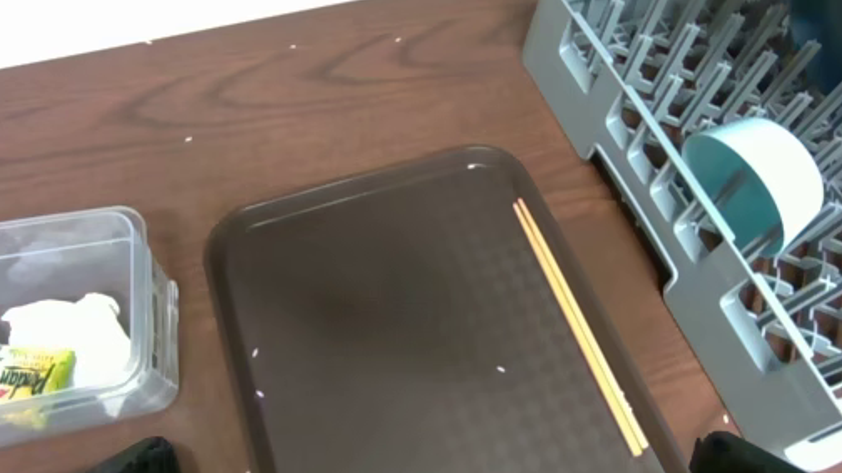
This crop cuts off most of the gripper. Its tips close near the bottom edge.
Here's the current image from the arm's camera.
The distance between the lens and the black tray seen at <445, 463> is four hundred four millimetres.
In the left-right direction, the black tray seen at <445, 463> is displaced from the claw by six millimetres to the right.
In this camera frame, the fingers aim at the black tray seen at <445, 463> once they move down.
